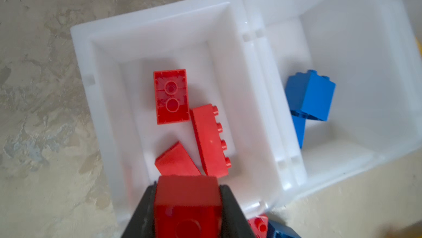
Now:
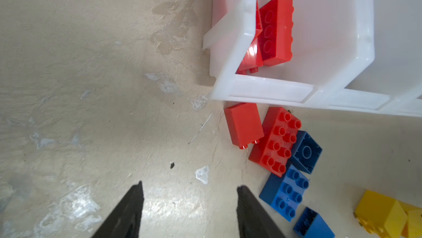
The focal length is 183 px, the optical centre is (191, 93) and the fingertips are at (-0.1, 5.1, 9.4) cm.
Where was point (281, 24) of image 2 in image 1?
[205, 140]
